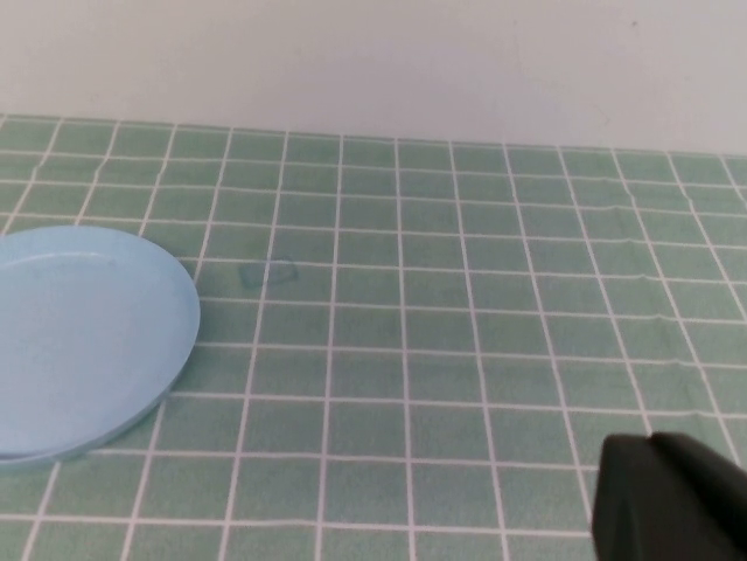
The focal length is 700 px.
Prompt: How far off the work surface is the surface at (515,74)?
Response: It's 6.8 cm up.

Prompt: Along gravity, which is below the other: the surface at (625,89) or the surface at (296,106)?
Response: The surface at (296,106) is lower.

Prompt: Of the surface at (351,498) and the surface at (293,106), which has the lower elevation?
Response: It's the surface at (351,498).

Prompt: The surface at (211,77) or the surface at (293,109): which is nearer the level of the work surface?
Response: It's the surface at (293,109).

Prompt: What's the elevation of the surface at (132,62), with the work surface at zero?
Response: Its height is 5.8 cm.

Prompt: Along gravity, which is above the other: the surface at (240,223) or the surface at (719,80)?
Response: The surface at (719,80) is higher.

